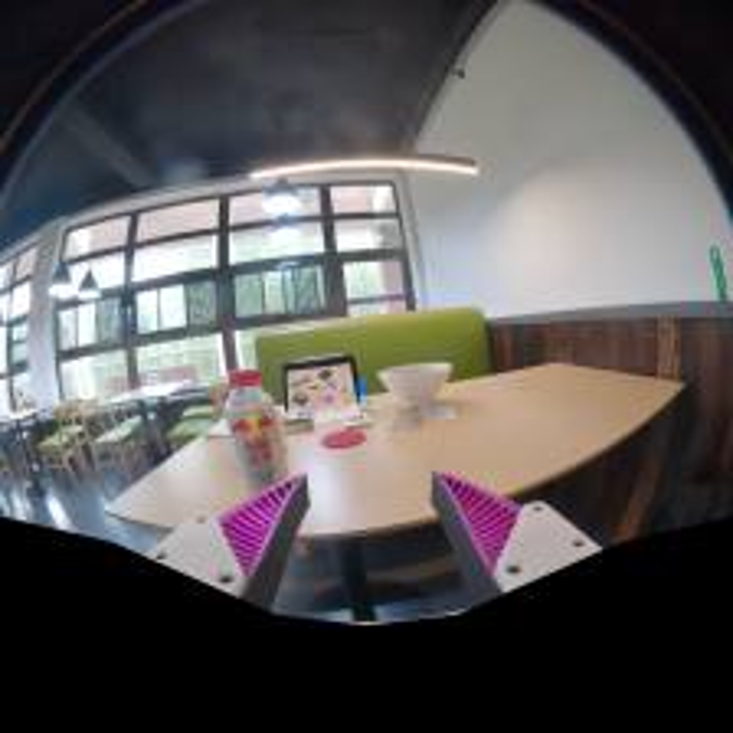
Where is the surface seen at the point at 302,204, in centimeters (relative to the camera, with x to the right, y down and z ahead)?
(-77.4, -189.1, 293.0)

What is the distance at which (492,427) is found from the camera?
1.652 feet

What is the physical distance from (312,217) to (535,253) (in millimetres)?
2623

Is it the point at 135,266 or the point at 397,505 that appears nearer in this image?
the point at 397,505

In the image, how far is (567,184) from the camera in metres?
0.777

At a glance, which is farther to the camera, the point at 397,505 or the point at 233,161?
the point at 233,161

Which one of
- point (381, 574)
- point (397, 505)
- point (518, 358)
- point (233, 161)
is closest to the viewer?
point (397, 505)

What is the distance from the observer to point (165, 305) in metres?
2.692

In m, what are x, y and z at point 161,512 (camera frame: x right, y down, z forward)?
(-0.296, 0.211, 0.283)

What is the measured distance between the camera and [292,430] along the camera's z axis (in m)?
0.668

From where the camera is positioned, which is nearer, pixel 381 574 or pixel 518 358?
pixel 381 574

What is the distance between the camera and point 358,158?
3.677 ft

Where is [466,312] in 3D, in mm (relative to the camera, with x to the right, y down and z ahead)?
(592, -317, 1642)

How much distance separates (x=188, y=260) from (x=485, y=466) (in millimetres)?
3543

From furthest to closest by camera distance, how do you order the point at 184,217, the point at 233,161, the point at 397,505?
the point at 184,217 → the point at 233,161 → the point at 397,505

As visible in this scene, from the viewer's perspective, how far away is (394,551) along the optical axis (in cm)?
114.2

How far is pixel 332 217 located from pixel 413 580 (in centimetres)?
340.7

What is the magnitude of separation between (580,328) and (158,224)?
4.144 meters

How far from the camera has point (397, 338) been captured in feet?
5.105

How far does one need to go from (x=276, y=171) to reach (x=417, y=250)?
2.099 metres

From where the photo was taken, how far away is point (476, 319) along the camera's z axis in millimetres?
1657

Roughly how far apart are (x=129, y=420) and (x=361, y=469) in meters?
2.747

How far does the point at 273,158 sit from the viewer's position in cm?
237.2
